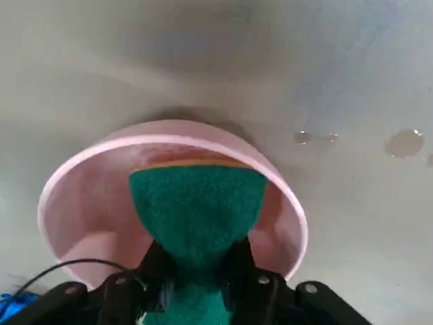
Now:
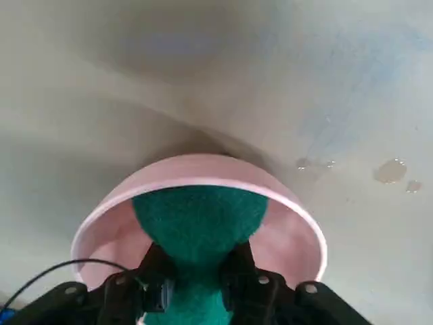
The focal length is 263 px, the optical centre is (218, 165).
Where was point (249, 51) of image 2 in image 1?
[227, 12]
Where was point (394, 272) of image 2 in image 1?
[420, 263]
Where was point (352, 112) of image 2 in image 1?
[351, 75]
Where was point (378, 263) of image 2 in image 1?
[400, 251]
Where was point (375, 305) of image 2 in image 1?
[402, 301]
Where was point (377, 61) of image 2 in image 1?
[374, 11]
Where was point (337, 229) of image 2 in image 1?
[347, 212]
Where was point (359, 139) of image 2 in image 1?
[362, 107]
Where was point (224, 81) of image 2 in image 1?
[205, 49]
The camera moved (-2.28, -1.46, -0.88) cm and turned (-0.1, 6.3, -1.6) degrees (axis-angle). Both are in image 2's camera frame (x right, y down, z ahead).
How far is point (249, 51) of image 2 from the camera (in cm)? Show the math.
Match in image 1: (227, 12)
Lens distortion: small
With the camera's turn undone = (227, 12) rotated by (0.1, -6.3, 1.6) degrees = (202, 11)
Disparity in x = 202 - 249 = -47 px
Pixels from centre = 202 - 218 = -16 px
Depth = (focal length * move right - pixels from centre * move ahead) / disparity = (263 * (-2.28) - (-16) * (-0.88)) / (-47) = (-599.64 - 14.08) / (-47) = -613.72 / (-47) = 13.1 cm
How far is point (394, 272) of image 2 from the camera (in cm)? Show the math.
Match in image 1: (420, 263)
Lens distortion: small
With the camera's turn undone = (420, 263) rotated by (0.1, -6.3, 1.6) degrees = (375, 260)
Disparity in x = 375 - 394 = -19 px
Pixels from centre = 375 - 218 = 157 px
Depth = (focal length * move right - pixels from centre * move ahead) / disparity = (263 * (-2.28) - 157 * (-0.88)) / (-19) = (-599.64 - (-138.16)) / (-19) = -461.48 / (-19) = 24.3 cm
